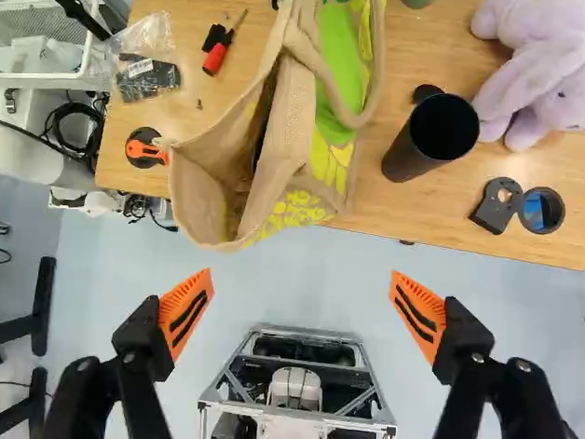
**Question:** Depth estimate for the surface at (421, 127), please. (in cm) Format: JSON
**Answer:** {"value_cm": 35.2}

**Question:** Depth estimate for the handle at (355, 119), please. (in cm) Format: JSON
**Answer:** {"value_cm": 34.2}

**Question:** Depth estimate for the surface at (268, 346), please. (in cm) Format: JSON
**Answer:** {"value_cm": 95.1}

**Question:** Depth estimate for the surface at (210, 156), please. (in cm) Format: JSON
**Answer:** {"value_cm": 19.6}

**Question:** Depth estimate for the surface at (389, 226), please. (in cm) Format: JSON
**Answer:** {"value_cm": 44.2}

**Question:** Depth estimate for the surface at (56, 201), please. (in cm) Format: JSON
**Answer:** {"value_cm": 72.2}

